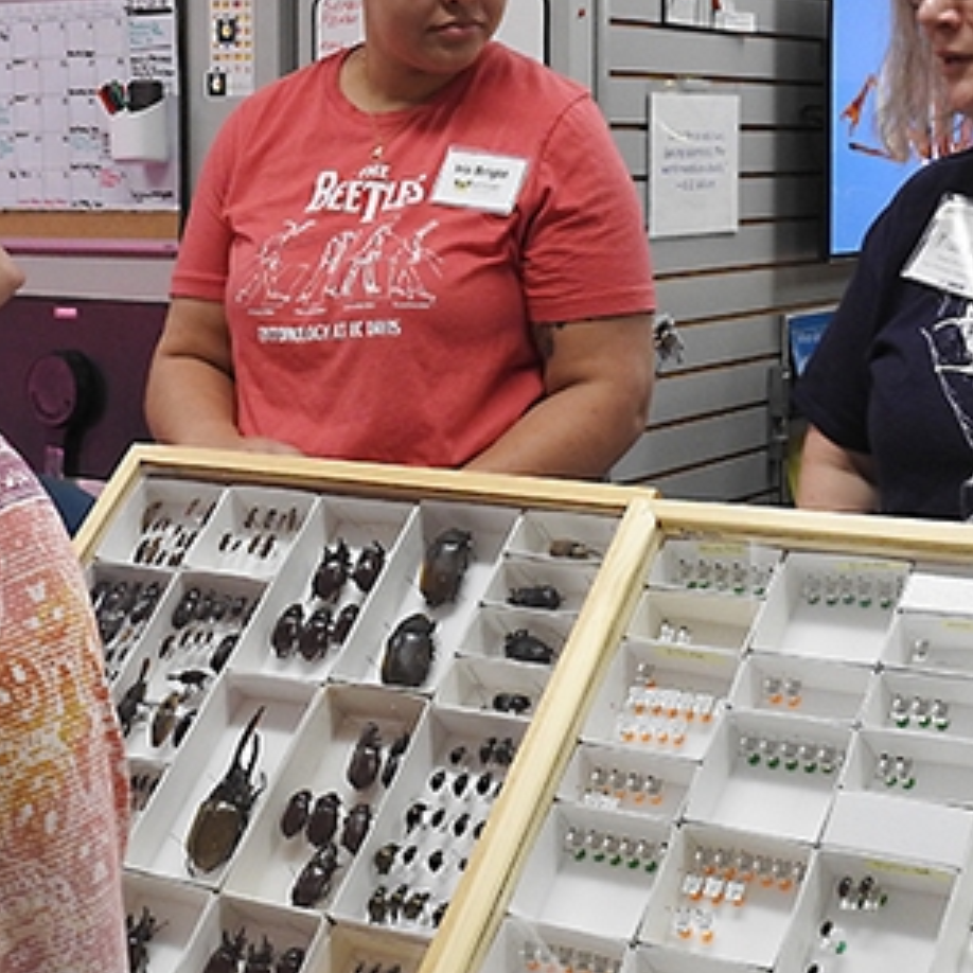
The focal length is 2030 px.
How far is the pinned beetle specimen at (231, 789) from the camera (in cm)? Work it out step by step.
Edge pixels: (261, 712), (188, 869)
True size ≈ 14.6 cm
Size in the image = √((261 − 188)² + (869 − 712)²) = 173 px
Depth = focal length × true size ÷ size in the image = 2030 × 14.6 ÷ 173 = 171.3 cm
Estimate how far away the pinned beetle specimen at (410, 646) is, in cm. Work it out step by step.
Edge pixels: (419, 612), (400, 688)
True size ≈ 6.8 cm
Size in the image = √((419 − 400)² + (688 − 612)²) = 78 px
Depth = focal length × true size ÷ size in the image = 2030 × 6.8 ÷ 78 = 177.0 cm
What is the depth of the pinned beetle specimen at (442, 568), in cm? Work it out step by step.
Edge pixels: (458, 527), (428, 607)
True size ≈ 7.7 cm
Size in the image = √((458 − 428)² + (607 − 527)²) = 85 px
Depth = focal length × true size ÷ size in the image = 2030 × 7.7 ÷ 85 = 183.9 cm
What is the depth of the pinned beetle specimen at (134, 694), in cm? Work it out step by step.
Edge pixels: (145, 660), (126, 737)
True size ≈ 7.3 cm
Size in the image = √((145 − 126)² + (737 − 660)²) = 79 px
Depth = focal length × true size ÷ size in the image = 2030 × 7.3 ÷ 79 = 187.6 cm
